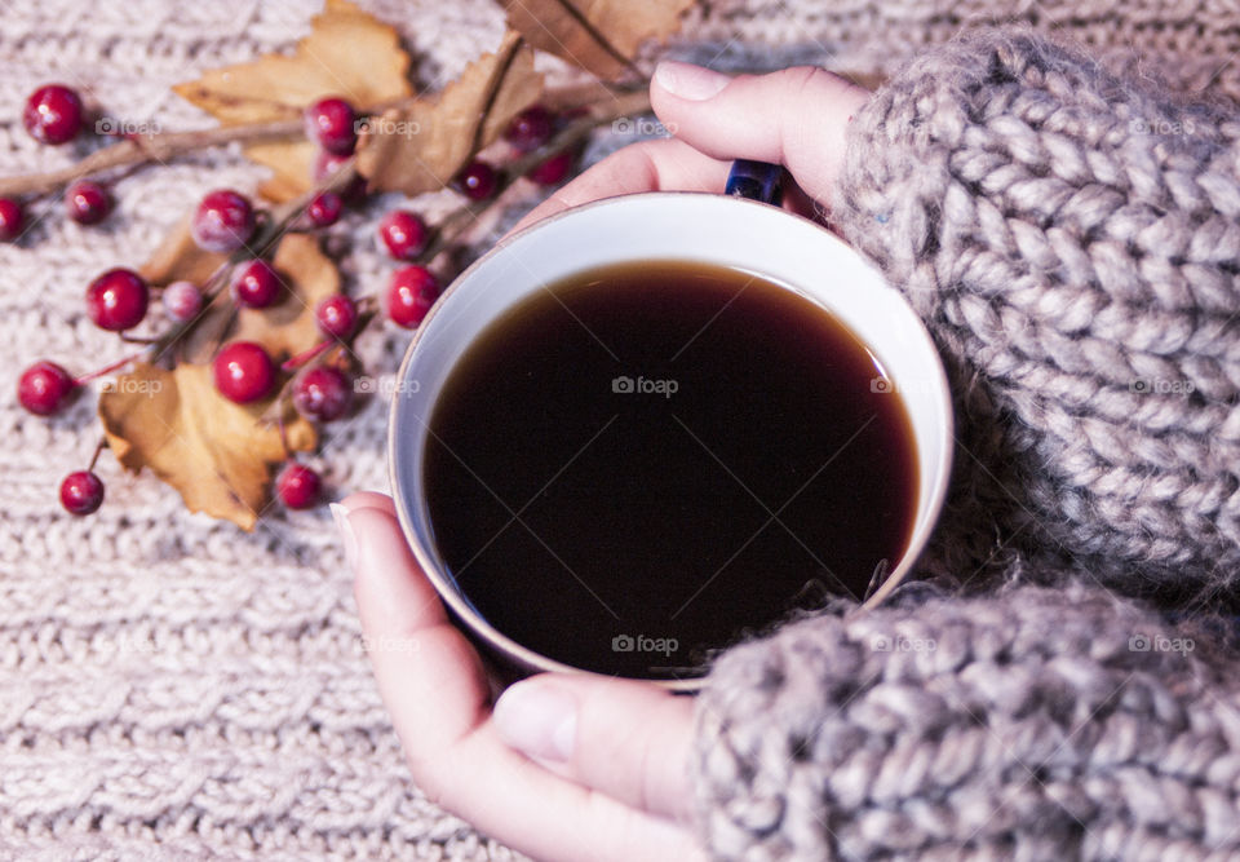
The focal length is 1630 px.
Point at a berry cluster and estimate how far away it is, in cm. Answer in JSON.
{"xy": [260, 278], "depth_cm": 38.7}
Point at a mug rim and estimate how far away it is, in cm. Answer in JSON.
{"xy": [464, 605], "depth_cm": 28.0}
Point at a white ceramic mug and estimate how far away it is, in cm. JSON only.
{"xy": [691, 243], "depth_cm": 31.9}
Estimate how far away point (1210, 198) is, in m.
0.29
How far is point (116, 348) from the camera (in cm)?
39.8
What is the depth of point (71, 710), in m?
0.37
